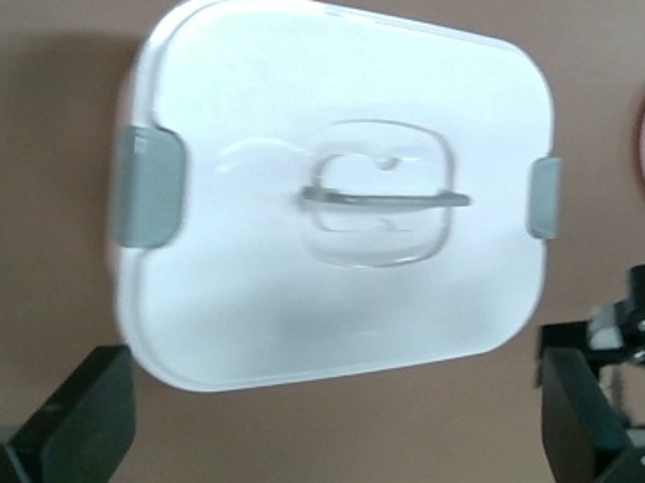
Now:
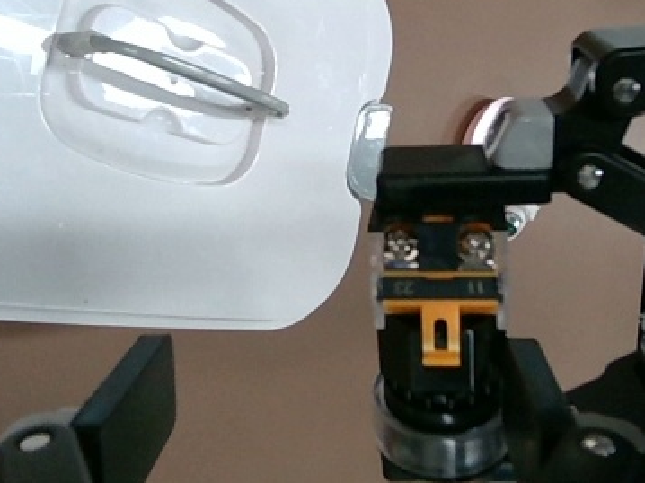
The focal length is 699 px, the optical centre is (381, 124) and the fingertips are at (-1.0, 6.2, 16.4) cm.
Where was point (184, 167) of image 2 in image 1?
[400, 251]
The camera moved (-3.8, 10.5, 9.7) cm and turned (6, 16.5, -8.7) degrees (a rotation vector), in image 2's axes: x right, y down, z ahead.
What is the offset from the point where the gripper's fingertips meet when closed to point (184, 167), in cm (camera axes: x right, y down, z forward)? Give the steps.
Match in image 1: (400, 251)
Lens distortion: small
Corrected for the turn = (400, 251) rotated by (-6, -16.5, 8.7) degrees = (166, 321)
Shift in y = 321 - 167 = 154 px
Pixels from centre = 321 - 124 = 197 px
Depth = (focal length * move down - pixels from centre * move ahead) / shift = (699 * 10.5 - 197 * 9.7) / 154 = (7339.5 - 1910.9) / 154 = 5428.6 / 154 = 35.3 cm
Right of the camera = (x - centre x) * depth / focal length = (184 - 381) * 35.3 / 699 = -9.9 cm
Down from the camera = (y - centre y) * depth / focal length = (167 - 124) * 35.3 / 699 = 2.2 cm
From the fingertips = (right, down, depth) - fingertips = (-9.9, 2.2, 35.3) - (-1.0, 6.2, 16.4) = (-8.9, -4.0, 18.9) cm
Between the fingers? no
